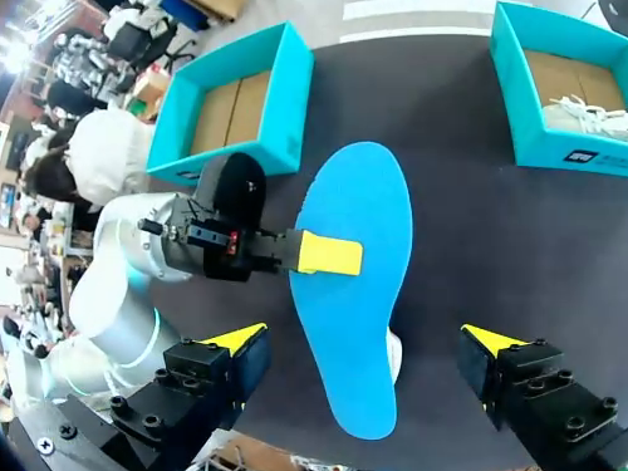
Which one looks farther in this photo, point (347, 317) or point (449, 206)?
point (449, 206)

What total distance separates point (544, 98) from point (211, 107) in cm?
81.4

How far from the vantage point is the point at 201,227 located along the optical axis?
0.168m

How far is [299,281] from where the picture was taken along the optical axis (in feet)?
0.628

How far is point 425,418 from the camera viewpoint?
1.223 ft

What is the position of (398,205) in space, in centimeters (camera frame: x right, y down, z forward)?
(5.8, -2.1, 17.5)

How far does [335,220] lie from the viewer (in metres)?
0.190

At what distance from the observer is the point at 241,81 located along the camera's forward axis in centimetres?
61.5

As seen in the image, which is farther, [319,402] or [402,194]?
[319,402]

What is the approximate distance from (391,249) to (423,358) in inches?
12.84

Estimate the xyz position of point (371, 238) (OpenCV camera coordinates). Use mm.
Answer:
(39, 2, 176)

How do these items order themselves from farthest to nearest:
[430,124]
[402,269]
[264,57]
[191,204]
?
1. [264,57]
2. [430,124]
3. [191,204]
4. [402,269]

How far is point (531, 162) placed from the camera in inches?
12.53

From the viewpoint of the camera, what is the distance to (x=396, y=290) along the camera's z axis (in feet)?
0.536

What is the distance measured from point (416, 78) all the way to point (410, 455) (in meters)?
0.770

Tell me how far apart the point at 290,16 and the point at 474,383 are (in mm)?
2466

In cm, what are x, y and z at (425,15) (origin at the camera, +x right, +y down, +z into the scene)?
(65.5, -149.9, 120.6)

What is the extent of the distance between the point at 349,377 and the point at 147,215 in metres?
0.239

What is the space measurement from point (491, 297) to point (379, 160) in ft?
1.078

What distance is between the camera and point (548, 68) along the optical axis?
30.4 cm

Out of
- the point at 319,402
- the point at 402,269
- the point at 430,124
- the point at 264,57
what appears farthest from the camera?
the point at 264,57

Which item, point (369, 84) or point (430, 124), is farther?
point (369, 84)

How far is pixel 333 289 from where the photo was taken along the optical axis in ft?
0.593
